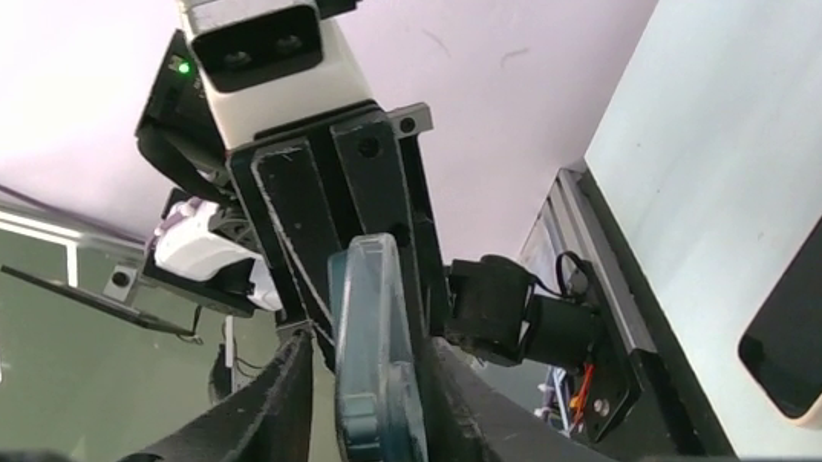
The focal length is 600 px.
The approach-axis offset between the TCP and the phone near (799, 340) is 9 centimetres.
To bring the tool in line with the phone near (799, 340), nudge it right.
